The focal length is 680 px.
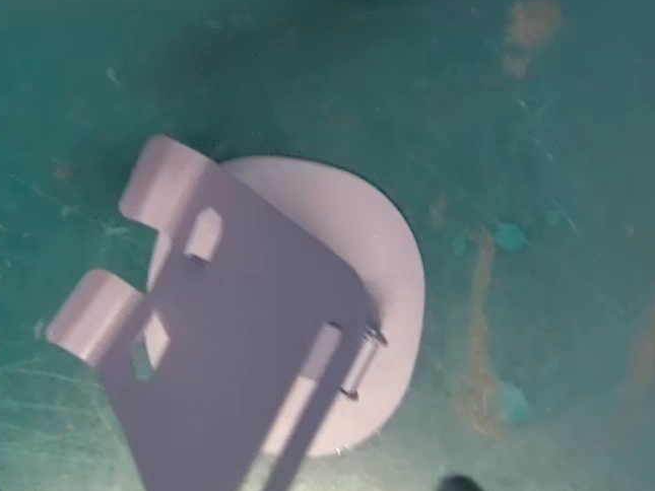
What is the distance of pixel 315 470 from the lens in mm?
220

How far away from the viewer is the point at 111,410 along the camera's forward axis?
0.696 feet

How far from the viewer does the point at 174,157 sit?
0.20m

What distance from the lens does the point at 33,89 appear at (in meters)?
0.20

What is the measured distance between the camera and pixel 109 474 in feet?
0.70

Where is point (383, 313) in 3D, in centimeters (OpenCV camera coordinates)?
(1.5, 1.7, 21.5)

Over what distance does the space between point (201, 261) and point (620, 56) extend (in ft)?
0.44

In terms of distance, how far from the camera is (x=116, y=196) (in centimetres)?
20.3

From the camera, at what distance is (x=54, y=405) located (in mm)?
210

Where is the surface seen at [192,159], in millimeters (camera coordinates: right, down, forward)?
(-41, -24, 197)

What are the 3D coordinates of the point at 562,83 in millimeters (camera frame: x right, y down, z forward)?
(66, -46, 211)

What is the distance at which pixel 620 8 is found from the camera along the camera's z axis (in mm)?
209

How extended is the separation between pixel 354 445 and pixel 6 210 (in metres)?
0.13

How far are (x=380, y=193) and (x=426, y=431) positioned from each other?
6.8 cm

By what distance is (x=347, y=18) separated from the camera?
0.20 metres
